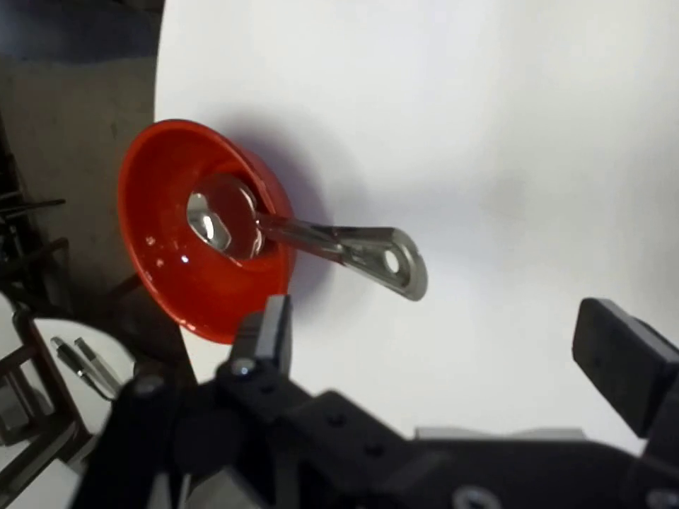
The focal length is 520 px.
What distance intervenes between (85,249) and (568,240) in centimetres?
173.9

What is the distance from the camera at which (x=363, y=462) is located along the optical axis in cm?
8.2

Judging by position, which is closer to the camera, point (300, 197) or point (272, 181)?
point (272, 181)

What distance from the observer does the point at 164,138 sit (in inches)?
13.37

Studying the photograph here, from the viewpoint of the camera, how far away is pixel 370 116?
0.322 m

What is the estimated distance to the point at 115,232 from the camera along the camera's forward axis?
1611 millimetres

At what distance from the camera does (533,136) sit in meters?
0.275

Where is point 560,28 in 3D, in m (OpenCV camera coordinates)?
(0.106, -0.109, 0.251)

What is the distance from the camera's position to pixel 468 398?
0.350m

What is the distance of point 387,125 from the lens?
318 mm

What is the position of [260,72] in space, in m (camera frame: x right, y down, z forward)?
(-0.054, -0.125, 0.354)

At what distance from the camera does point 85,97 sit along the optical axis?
146.7 centimetres

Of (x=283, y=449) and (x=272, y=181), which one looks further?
(x=272, y=181)

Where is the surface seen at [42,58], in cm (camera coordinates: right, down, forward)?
(-51.7, -34.1, 89.5)

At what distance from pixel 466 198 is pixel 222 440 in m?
0.230

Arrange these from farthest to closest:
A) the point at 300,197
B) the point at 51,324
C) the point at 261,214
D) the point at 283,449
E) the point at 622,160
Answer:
the point at 51,324
the point at 300,197
the point at 261,214
the point at 622,160
the point at 283,449

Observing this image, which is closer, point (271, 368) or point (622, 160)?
point (271, 368)

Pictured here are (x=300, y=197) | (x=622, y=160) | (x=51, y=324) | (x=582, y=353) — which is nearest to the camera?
(x=582, y=353)

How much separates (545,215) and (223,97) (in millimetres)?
237

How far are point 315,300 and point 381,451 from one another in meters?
0.318

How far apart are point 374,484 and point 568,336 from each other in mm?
253

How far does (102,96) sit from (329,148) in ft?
4.307

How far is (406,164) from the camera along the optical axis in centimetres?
32.0
